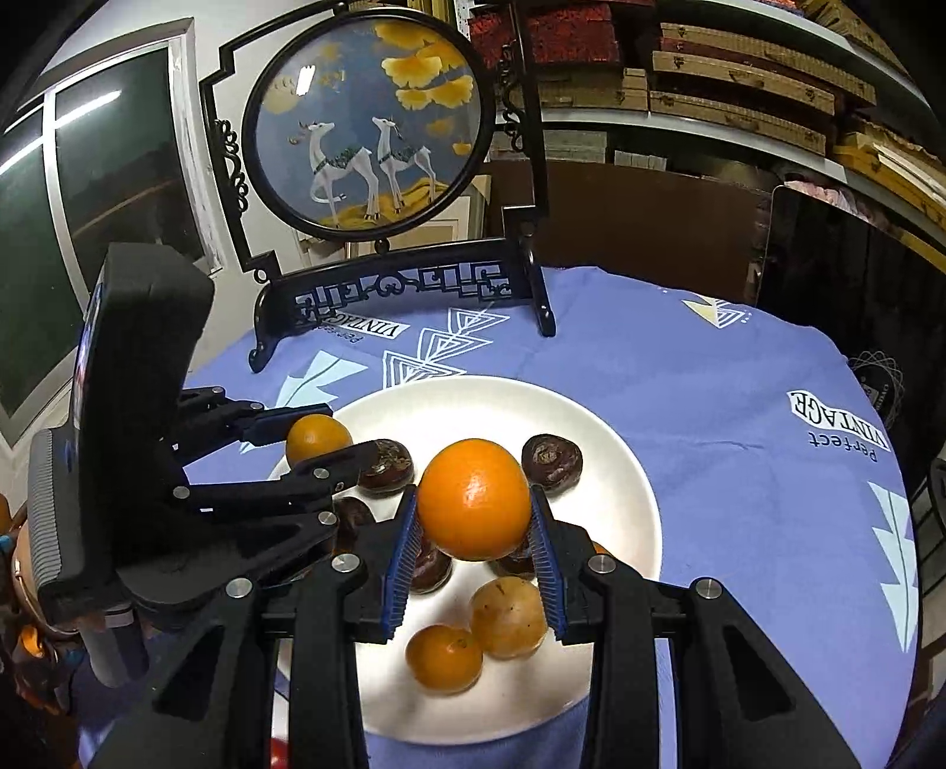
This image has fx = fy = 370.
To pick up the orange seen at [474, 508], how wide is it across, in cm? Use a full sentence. The true width of the orange seen at [474, 508] is 3.4 cm.
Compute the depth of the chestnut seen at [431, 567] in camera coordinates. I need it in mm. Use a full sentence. The chestnut seen at [431, 567] appears at a camera distance of 184 mm.
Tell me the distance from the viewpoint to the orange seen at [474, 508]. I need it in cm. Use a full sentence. In this image, the depth of the orange seen at [474, 508] is roughly 9.9 cm.
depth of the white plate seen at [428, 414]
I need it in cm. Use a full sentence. The white plate seen at [428, 414] lies at roughly 29.1 cm from the camera.
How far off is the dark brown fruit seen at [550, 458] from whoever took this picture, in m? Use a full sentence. The range from the camera to the dark brown fruit seen at [550, 458] is 0.231 m.
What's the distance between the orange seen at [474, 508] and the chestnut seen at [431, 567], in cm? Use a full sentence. The vector from the orange seen at [474, 508] to the chestnut seen at [431, 567] has a length of 10.7 cm.
